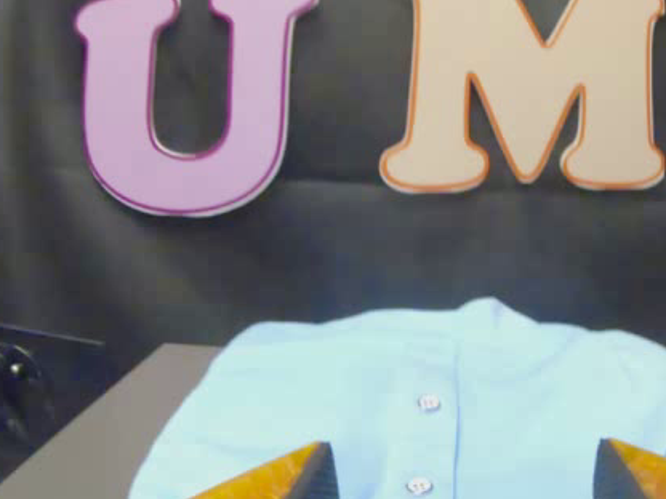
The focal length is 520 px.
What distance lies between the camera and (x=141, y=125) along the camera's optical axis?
559 millimetres

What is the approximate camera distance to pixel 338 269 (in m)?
0.563

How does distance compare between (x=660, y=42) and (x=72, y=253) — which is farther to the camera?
(x=72, y=253)

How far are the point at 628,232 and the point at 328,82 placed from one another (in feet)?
1.273

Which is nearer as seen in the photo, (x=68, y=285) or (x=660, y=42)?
(x=660, y=42)

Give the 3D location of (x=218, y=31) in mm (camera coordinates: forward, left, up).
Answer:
(526, 140, 268)

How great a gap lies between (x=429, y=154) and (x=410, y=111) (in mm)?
55

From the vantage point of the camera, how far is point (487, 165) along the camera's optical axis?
524 mm

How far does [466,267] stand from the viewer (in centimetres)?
55.3

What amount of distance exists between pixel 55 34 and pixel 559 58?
61.6 cm

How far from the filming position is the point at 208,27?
0.526 metres

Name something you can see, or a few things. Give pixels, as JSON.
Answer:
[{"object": "folded light-blue polo shirt", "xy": [466, 407]}]

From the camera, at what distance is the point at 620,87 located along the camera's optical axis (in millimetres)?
488

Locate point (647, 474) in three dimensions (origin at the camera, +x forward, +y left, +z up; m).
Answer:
(0.105, -0.076, -0.069)

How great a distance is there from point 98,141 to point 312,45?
0.280m

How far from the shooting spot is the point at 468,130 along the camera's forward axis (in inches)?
20.35

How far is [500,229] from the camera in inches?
21.27
